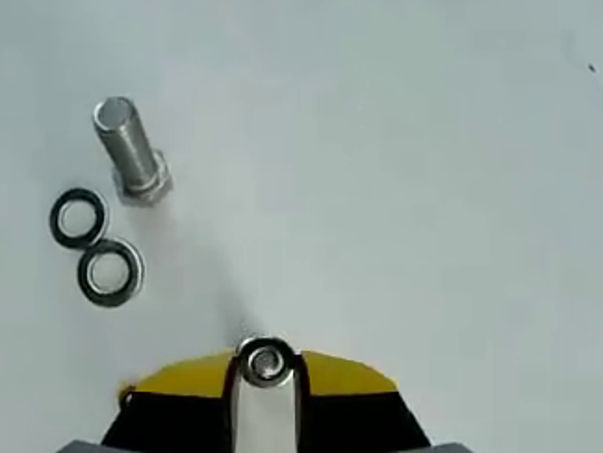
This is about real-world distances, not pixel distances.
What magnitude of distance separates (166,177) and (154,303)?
66 millimetres

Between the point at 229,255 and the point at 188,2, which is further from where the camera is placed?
the point at 188,2

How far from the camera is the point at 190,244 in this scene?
19.7 centimetres

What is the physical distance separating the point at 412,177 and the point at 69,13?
28.3cm

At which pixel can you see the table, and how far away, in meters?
[446,110], 0.252 meters

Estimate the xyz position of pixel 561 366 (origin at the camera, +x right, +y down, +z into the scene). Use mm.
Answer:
(174, 97, 207)

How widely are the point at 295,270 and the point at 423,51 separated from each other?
0.637 ft

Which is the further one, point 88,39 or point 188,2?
point 188,2

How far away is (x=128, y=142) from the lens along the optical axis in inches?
5.88

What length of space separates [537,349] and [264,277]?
17.8 cm

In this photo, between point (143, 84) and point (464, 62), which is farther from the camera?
point (464, 62)

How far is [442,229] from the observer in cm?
22.2

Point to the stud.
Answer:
(127,145)

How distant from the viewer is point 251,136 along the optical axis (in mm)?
222

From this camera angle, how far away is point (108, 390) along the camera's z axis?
166 millimetres

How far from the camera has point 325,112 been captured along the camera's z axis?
0.772ft

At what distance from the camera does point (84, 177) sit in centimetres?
19.8

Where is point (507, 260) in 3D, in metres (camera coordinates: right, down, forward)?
(0.130, 0.024, 0.223)

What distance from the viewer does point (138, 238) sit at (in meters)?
0.193
